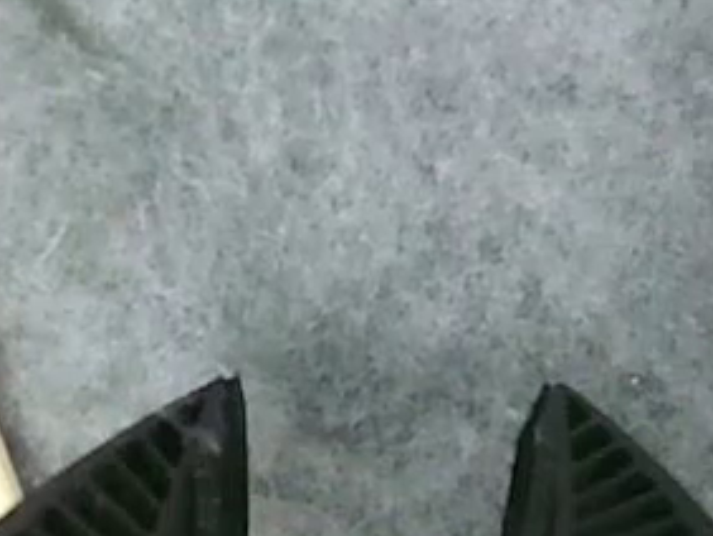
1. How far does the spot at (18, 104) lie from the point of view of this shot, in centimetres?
13.4 centimetres
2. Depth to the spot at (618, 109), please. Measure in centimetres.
14.9 centimetres
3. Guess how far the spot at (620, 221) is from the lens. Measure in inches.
5.9 inches
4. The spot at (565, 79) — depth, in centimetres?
14.7 centimetres
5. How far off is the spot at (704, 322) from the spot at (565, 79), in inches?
1.5 inches
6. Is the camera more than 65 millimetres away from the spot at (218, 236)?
yes
